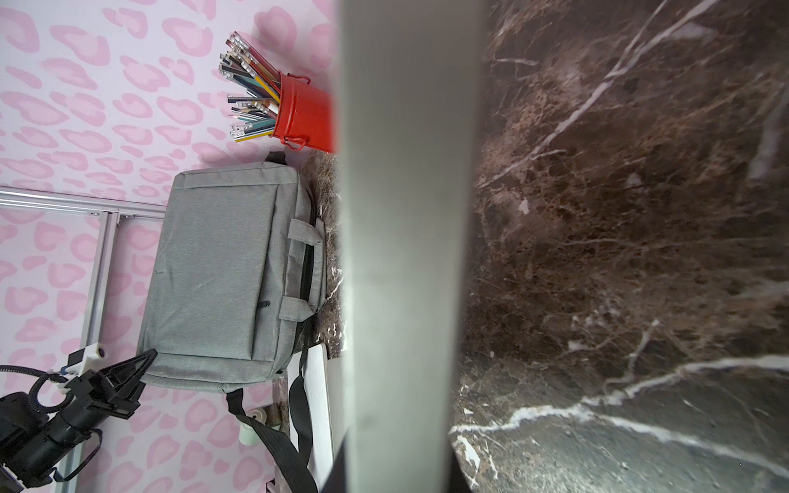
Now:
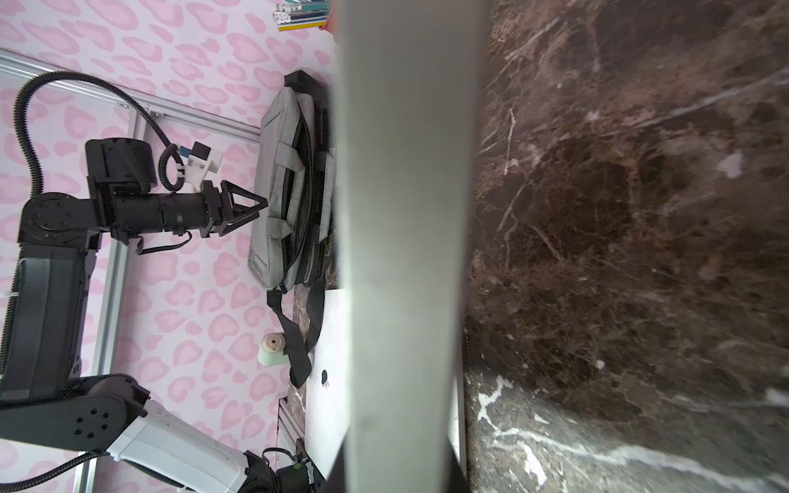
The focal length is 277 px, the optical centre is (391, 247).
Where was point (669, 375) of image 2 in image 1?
[526, 349]
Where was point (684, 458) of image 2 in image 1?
[544, 405]
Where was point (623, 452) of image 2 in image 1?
[516, 416]
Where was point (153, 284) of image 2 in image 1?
hidden
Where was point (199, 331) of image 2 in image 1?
[175, 423]
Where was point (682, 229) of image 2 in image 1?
[511, 250]
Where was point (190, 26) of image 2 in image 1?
[159, 142]
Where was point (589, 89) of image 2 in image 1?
hidden
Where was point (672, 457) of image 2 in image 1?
[539, 408]
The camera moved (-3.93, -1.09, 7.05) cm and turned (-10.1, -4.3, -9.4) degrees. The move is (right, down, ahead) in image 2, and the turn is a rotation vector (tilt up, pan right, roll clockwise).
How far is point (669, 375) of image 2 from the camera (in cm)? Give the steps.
In image 1: (526, 349)
Lens distortion: small
Without the rotation = (526, 349) rotated by (10.1, 4.3, 9.4) degrees = (530, 321)
Shift in x = 530 - 669 = -139 px
Pixels from centre = 530 - 391 = 139 px
Depth = (focal length * move right - pixels from centre * move ahead) / shift = (277 * (-3.93) - 139 * 7.05) / (-139) = (-1088.61 - 979.95) / (-139) = -2068.56 / (-139) = 14.9 cm
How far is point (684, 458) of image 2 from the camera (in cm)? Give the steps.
In image 1: (544, 405)
Lens distortion: small, but non-square pixels can throw off triangulation
Depth ≈ 14.3 cm
